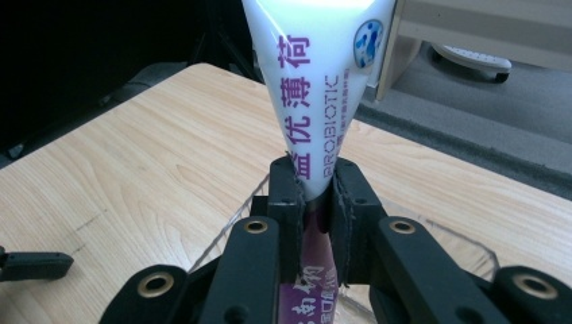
The estimated depth of the white tube @ (310, 81) from the camera is 0.072 m.
The estimated depth of pixel (240, 137) from the camera is 0.353 m.
The estimated depth of pixel (412, 212) from the camera is 0.274 m.
The estimated depth of pixel (108, 139) from the camera is 0.356 m.
